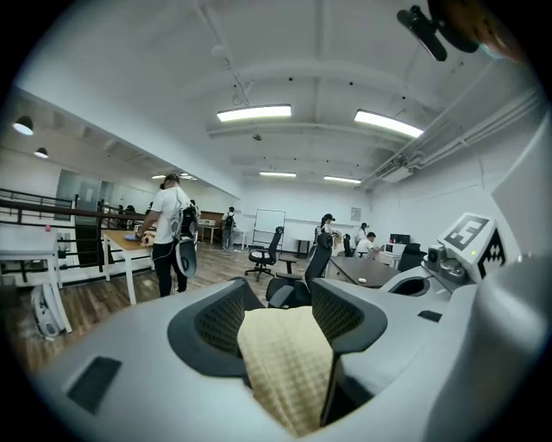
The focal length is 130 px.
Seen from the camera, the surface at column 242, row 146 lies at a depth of 414.1 cm.
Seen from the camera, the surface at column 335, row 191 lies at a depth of 542.8 cm.
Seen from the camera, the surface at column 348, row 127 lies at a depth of 257.2 cm.
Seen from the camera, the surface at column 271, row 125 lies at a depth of 295.4 cm.
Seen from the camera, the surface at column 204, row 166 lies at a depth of 360.5 cm.
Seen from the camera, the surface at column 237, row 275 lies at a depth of 276.8 cm.
